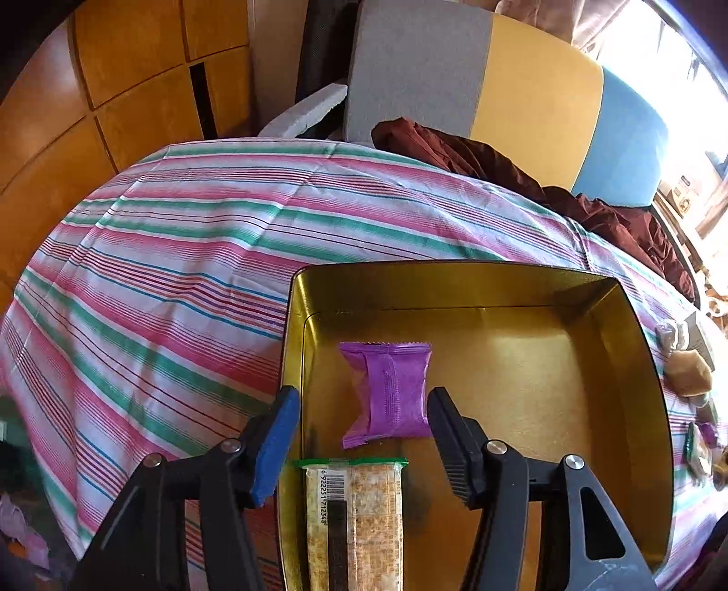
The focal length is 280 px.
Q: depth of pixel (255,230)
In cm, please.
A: 24.6 centimetres
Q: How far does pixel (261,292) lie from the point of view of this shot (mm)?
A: 212 millimetres
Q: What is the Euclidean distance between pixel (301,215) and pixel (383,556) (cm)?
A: 28.3 centimetres
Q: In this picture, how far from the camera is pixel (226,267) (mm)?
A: 221 millimetres
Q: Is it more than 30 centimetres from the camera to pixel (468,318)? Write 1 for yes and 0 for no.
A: 0
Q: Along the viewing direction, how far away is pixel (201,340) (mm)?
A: 188 millimetres
